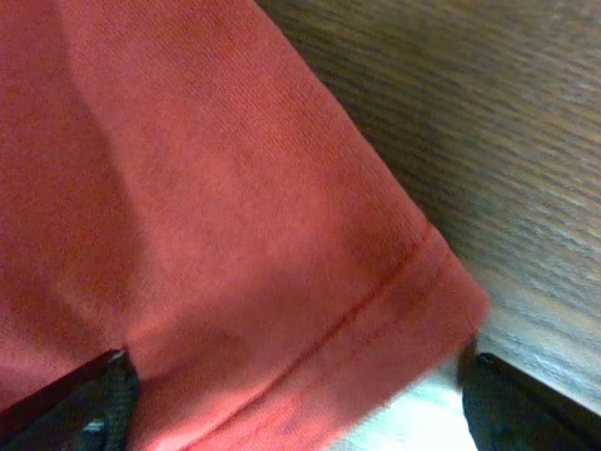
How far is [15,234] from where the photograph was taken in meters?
0.090

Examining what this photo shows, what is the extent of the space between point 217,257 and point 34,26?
0.063 meters

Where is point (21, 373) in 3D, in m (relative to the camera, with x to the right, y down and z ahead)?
(-0.065, 0.035, 0.094)

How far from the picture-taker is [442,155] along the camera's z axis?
0.093m

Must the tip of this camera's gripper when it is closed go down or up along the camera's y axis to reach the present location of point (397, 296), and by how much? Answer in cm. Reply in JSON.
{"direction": "up", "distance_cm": 2.0}

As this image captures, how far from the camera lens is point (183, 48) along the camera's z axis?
0.083 metres

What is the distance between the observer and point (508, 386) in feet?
0.250

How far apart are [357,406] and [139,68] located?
0.086m

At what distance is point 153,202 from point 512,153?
0.081 meters

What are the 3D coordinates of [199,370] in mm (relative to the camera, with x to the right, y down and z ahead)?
(-23, 33, 92)

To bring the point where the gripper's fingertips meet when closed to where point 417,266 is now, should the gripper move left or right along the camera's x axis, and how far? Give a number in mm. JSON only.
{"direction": "right", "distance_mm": 25}

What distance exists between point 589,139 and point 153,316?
10.6 cm

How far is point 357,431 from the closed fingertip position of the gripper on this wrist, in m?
0.024

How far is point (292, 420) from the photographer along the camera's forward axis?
0.090 metres

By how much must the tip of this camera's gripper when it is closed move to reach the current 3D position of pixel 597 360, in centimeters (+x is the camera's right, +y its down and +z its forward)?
(7.2, -0.3, 0.2)

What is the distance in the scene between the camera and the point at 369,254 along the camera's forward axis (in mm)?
84

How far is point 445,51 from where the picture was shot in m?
0.090

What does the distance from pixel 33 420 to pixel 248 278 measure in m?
0.044

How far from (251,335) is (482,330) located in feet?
0.181

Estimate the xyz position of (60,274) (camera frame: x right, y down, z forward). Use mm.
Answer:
(-54, 11, 91)

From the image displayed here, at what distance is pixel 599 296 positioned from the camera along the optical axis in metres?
0.095

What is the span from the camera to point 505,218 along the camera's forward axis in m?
0.093
